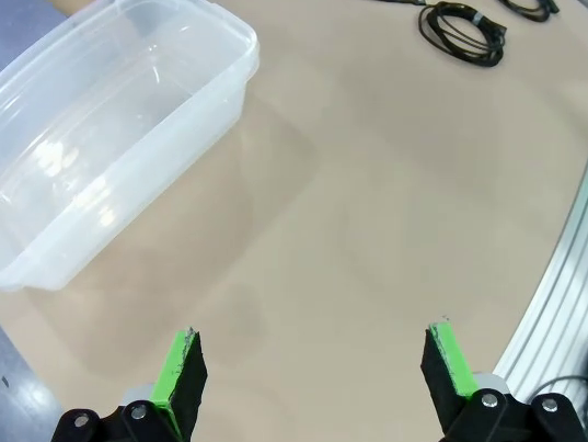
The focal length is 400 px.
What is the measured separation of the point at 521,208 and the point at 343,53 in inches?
12.12

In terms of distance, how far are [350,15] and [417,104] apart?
7.13 inches

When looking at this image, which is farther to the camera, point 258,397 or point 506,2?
point 506,2

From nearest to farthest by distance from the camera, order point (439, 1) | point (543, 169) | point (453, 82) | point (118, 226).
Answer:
1. point (118, 226)
2. point (543, 169)
3. point (453, 82)
4. point (439, 1)

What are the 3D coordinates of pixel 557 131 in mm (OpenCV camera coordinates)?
(393, -139, 492)

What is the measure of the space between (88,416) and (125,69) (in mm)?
470

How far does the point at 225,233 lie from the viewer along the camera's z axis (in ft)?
1.295

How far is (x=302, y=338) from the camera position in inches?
14.28

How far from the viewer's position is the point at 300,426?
332mm

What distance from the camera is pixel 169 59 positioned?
46.2 centimetres

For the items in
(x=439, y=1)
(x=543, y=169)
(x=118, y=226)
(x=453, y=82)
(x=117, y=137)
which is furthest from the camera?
(x=439, y=1)

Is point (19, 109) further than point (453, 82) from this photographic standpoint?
No

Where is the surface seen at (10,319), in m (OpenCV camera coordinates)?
(-0.306, 0.101, 0.340)

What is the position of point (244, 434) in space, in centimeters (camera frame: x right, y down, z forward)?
(-4.7, 19.4, 32.5)

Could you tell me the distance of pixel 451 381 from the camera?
0.336ft

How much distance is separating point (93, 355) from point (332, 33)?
49.5 centimetres

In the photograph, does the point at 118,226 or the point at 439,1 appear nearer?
the point at 118,226

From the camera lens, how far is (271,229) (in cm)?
40.0

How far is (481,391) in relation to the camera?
93mm

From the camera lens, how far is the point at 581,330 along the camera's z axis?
0.532 meters

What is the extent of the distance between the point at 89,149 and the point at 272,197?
0.221 metres

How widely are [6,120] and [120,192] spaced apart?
193mm

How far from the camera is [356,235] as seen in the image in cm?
40.5
